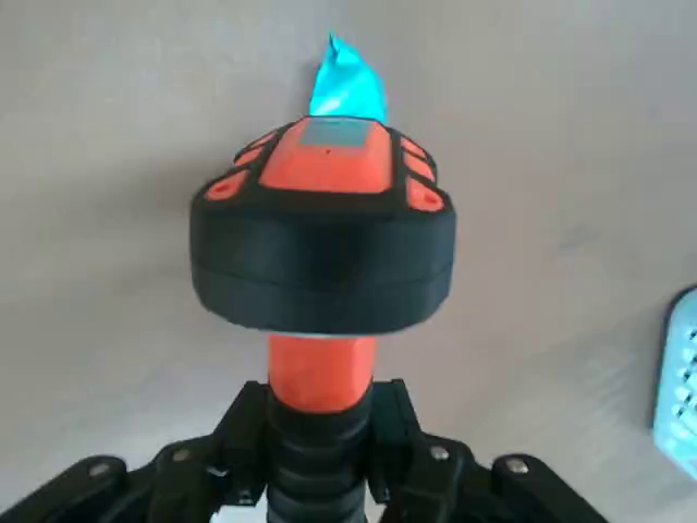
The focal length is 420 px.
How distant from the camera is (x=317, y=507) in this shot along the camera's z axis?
0.107 m

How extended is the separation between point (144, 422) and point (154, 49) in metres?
0.209

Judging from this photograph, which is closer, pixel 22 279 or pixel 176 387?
pixel 22 279

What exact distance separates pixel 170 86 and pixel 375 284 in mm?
185

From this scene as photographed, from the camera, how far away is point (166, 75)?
0.202 meters

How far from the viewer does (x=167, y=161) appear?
0.214 m

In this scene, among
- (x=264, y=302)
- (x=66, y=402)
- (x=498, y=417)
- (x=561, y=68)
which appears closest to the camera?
(x=264, y=302)

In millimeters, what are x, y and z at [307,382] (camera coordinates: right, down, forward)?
(-10, 27, 97)

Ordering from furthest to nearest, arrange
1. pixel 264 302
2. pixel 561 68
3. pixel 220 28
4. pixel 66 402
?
pixel 561 68, pixel 66 402, pixel 220 28, pixel 264 302

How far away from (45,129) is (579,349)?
15.13 inches

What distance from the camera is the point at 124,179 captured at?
21.1 centimetres

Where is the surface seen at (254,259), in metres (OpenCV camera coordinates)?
(-0.017, -0.001, 0.072)

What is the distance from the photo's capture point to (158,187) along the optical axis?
0.712ft

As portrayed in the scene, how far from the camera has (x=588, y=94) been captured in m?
0.270

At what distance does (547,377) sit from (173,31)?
0.347 meters

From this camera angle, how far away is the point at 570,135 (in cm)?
27.6

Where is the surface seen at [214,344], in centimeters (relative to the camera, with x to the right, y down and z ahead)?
(-8.3, 4.7, 25.2)

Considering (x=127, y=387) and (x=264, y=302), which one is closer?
(x=264, y=302)

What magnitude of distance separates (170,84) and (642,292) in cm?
37.0

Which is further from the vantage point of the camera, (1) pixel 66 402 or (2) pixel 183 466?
(1) pixel 66 402

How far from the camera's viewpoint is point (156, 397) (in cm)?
25.2

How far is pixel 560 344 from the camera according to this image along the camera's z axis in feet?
1.095
